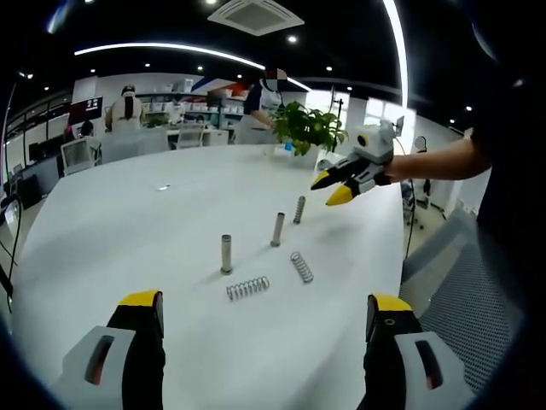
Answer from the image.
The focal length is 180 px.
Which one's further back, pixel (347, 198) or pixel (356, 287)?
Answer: pixel (347, 198)
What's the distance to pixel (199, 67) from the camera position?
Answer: 353.9 cm
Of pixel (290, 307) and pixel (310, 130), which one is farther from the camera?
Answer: pixel (310, 130)
